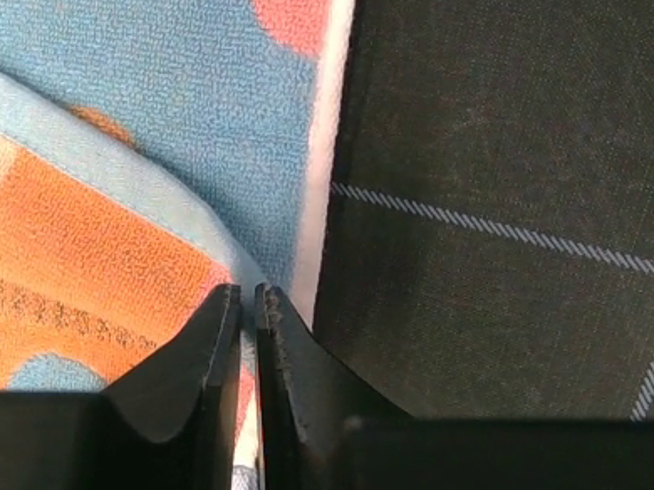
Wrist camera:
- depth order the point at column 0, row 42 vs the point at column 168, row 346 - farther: point at column 0, row 42
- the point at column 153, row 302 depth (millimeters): 171
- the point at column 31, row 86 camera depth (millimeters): 168
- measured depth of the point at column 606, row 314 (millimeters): 159
